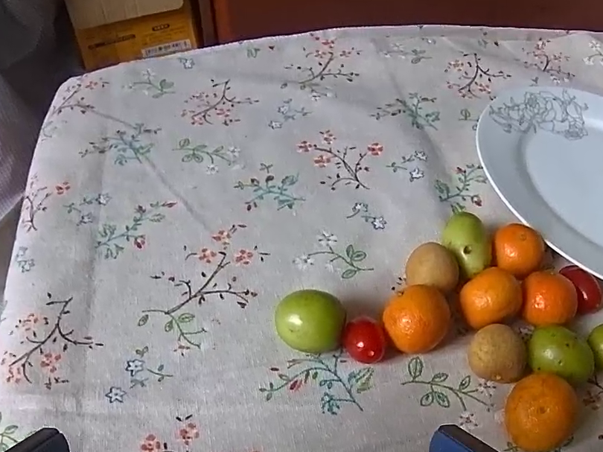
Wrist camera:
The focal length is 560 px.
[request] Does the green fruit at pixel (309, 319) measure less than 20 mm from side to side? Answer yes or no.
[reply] no
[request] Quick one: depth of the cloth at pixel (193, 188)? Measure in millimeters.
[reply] ~331 mm
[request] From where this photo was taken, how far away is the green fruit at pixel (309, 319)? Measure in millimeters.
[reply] ~242 mm
